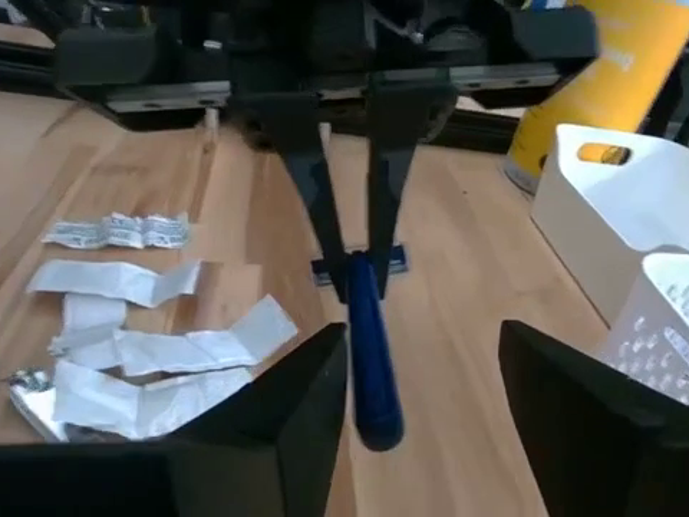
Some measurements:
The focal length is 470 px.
the surface at (x=312, y=388) z-depth: 7 centimetres.
depth at the surface at (x=63, y=22): 42 centimetres.
farther from lens, the surface at (x=416, y=455) or the surface at (x=524, y=85): The surface at (x=416, y=455).
closer: the surface at (x=534, y=145) or the surface at (x=388, y=241): The surface at (x=388, y=241).
the surface at (x=606, y=117) depth (from camera): 39 centimetres.
straight-line distance the surface at (x=312, y=388) to the surface at (x=388, y=241): 10 centimetres.
